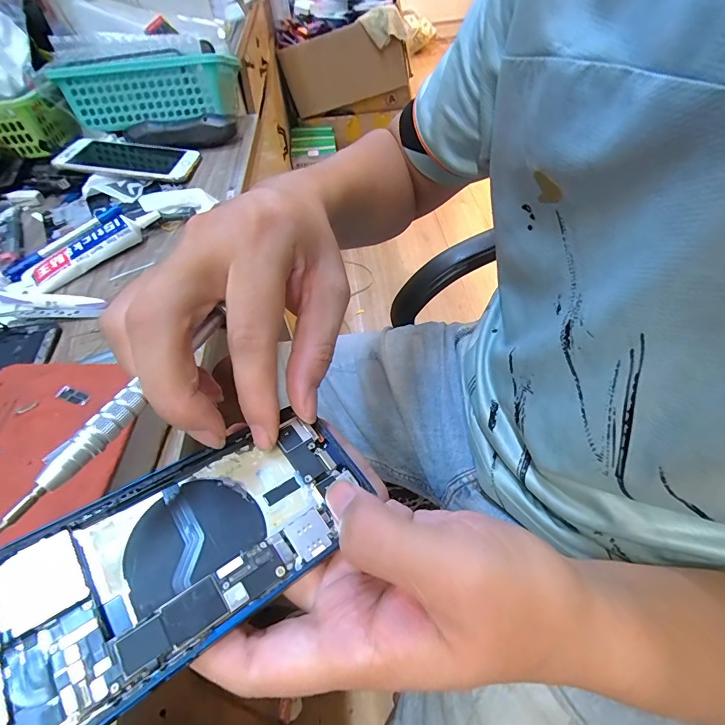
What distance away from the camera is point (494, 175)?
303mm

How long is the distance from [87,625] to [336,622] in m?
0.085

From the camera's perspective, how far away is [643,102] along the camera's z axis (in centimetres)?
19.1

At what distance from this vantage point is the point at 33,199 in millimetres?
475

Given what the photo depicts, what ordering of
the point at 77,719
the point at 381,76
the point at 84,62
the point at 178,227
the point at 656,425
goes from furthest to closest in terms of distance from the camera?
the point at 381,76
the point at 84,62
the point at 178,227
the point at 656,425
the point at 77,719

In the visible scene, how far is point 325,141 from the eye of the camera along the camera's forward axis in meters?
1.507

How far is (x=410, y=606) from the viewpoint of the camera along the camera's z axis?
0.448 feet

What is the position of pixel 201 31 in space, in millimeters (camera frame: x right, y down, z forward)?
(-227, -464, 549)

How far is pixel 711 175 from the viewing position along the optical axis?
0.173 m

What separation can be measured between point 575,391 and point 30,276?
49.2 centimetres

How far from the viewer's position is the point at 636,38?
0.639 ft

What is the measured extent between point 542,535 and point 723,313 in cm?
23.0

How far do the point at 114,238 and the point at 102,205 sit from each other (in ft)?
0.347

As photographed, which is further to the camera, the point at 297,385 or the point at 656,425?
the point at 656,425

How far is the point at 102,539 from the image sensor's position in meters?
0.156

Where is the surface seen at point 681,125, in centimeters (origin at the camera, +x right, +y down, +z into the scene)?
(14.6, -10.8, 17.9)

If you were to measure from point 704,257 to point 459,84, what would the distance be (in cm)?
22.7

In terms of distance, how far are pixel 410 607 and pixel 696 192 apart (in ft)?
0.714

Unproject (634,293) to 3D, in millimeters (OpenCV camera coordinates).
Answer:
(149, -38, 214)

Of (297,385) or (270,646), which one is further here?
(297,385)

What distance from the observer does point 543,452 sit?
0.299 metres

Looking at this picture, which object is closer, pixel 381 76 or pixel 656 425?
pixel 656 425

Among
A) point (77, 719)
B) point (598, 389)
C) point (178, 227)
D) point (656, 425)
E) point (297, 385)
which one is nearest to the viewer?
point (77, 719)
